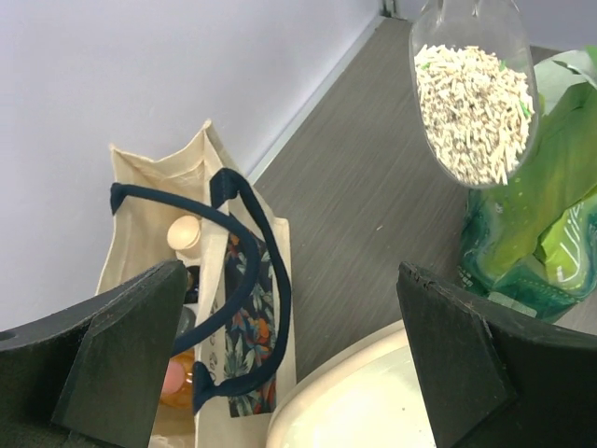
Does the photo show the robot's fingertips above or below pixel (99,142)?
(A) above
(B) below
(B) below

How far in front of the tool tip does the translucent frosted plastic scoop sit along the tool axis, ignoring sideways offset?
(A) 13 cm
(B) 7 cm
(A) 13 cm

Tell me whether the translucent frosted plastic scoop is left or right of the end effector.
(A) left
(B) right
(B) right

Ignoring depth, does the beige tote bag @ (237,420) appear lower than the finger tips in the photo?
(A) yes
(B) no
(A) yes

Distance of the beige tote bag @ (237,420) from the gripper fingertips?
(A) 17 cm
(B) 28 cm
(B) 28 cm

